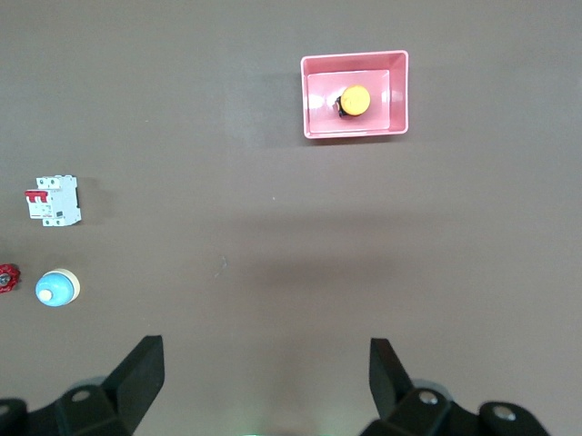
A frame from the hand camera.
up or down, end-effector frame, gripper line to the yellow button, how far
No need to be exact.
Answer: Up: 0.18 m
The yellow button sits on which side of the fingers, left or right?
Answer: Right
